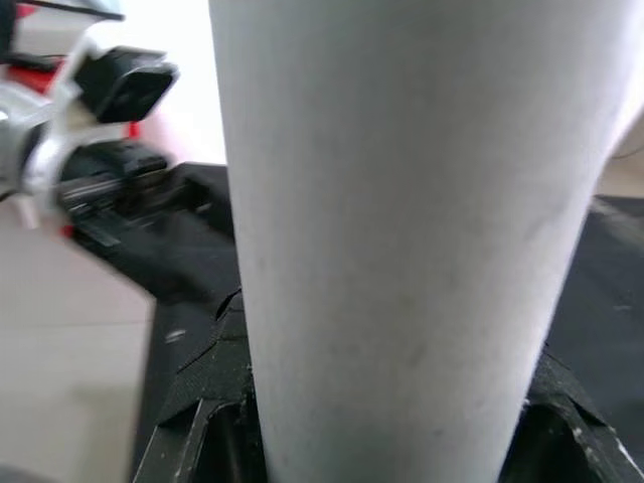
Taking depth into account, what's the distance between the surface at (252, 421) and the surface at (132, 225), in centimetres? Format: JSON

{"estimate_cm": 15.2}

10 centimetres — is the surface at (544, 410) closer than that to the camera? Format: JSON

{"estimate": true}

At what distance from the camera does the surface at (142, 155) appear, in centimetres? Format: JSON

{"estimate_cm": 19.9}

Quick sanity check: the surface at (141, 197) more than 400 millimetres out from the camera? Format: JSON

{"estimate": false}

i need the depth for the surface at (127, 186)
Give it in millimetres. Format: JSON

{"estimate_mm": 196}

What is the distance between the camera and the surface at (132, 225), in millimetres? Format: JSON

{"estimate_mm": 189}

